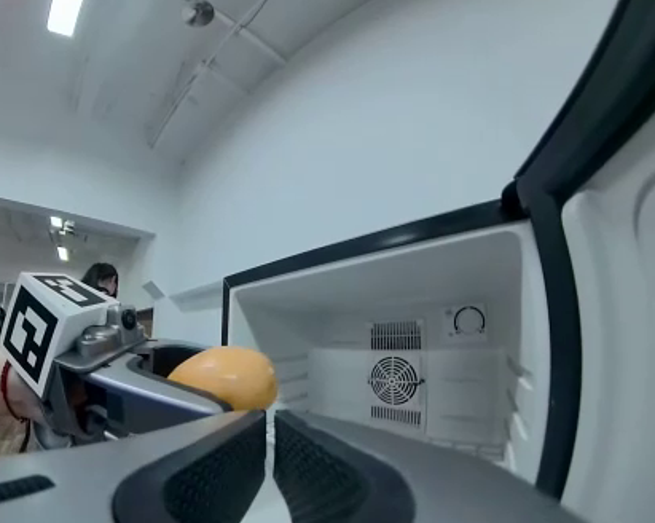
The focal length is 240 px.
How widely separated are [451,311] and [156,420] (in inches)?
16.14

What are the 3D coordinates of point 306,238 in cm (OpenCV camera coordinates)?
(-10.1, -11.6, 121.0)

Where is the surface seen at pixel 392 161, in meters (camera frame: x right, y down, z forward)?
(0.291, -0.429, 1.047)

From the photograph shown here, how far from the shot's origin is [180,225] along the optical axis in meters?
2.175

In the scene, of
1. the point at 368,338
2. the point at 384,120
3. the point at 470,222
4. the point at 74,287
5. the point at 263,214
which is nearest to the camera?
the point at 74,287

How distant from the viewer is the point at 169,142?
7.585 ft

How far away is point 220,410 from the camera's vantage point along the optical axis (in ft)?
0.319

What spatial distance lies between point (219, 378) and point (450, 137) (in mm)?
1142

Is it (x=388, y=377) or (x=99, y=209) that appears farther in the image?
(x=99, y=209)

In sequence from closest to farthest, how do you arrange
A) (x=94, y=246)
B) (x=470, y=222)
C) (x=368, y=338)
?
(x=470, y=222)
(x=368, y=338)
(x=94, y=246)

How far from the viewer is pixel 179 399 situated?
9.2cm

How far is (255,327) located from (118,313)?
0.874 ft

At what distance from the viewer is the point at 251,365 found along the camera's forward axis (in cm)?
13.5

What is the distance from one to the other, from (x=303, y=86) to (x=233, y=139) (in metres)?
0.787

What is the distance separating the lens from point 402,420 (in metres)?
0.360

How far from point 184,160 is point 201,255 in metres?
1.690

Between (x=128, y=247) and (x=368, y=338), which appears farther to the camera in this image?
(x=128, y=247)

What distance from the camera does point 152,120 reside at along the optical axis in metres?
2.094

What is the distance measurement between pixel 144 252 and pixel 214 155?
138.6 cm

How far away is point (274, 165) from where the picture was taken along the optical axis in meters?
1.495

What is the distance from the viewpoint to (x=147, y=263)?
2.156 m

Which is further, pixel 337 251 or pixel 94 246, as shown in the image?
pixel 94 246

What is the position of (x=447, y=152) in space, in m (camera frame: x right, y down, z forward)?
(0.483, -0.432, 0.929)
